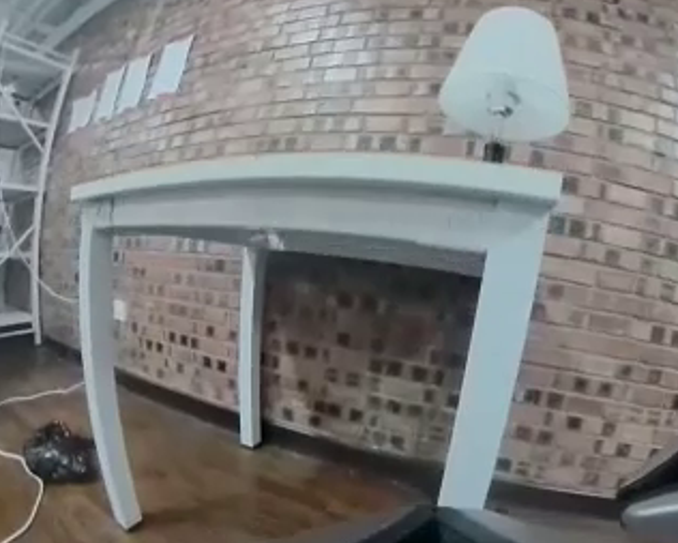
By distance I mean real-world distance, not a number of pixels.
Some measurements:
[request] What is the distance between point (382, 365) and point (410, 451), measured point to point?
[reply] approx. 0.291 metres
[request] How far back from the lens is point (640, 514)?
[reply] approx. 0.093 metres
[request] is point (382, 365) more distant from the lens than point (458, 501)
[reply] yes
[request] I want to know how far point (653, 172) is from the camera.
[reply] approx. 0.639 metres
